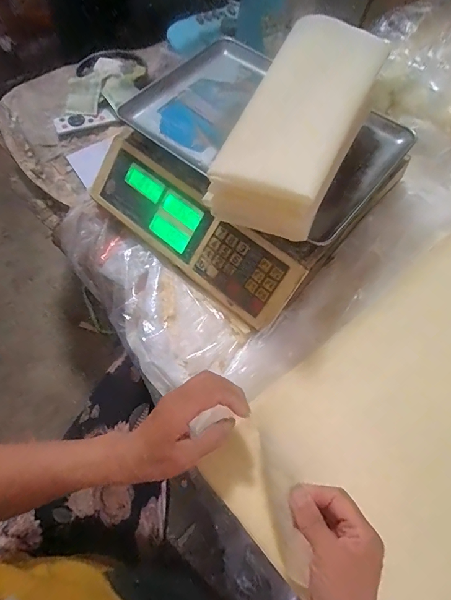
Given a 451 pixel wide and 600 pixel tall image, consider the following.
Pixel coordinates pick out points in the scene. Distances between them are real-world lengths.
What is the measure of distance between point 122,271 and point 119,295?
3.5 cm

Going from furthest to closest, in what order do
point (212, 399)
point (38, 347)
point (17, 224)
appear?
point (17, 224), point (38, 347), point (212, 399)

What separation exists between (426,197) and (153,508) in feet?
1.895

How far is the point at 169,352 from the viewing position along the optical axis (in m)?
0.459

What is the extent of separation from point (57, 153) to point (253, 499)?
2.036ft

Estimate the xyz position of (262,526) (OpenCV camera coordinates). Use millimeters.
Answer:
(37, 225, 367)

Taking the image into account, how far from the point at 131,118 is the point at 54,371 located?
2.302ft

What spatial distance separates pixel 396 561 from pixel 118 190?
21.95 inches

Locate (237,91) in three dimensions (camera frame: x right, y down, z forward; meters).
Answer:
(0.018, -0.314, 0.554)

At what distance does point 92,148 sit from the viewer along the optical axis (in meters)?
0.660

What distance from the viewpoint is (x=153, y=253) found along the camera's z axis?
20.73 inches

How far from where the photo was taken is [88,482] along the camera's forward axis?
1.087ft

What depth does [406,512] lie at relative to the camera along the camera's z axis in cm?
39.9

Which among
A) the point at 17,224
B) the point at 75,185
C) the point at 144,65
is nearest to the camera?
the point at 75,185

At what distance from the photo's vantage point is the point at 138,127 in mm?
496

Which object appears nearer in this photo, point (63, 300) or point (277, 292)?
point (277, 292)

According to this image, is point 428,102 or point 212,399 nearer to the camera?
point 212,399

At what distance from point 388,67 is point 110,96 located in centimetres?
48.3

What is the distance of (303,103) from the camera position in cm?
40.8

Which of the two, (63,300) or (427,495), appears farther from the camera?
(63,300)

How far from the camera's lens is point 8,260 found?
110.6 centimetres

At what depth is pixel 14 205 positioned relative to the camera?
1134 millimetres

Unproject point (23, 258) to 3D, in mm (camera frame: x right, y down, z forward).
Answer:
(-608, -126, 1114)
